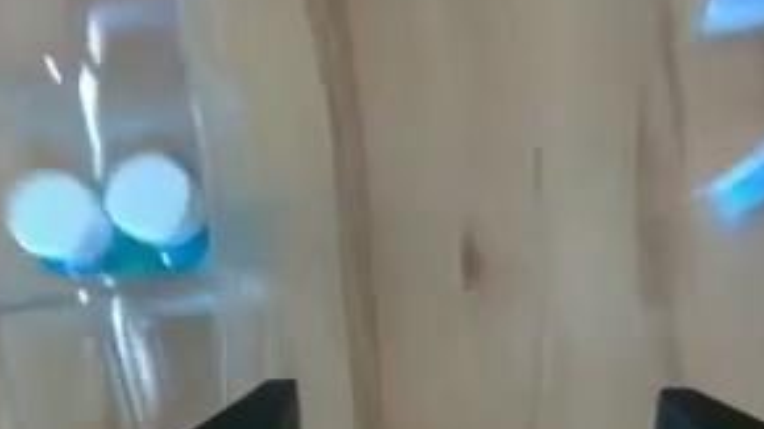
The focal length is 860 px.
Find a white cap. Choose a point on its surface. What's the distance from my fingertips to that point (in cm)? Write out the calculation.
Where the fingertips would meet: pixel (482, 420), depth ≈ 11.0 cm
White cap: pixel (151, 201), depth ≈ 26.8 cm
Ahead = object depth − fingertip depth = 26.8 − 11.0 = 15.8 cm
Right of the fingertips ≈ -8.9 cm
Down from the fingertips ≈ -4.1 cm
Total distance = √(ahead² + right² + down²) = √(15.8² + (-8.9)² + (-4.1)²) = 18.6 cm
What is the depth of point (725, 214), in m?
0.346
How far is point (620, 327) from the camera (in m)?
0.346
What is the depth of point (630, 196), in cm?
35.0
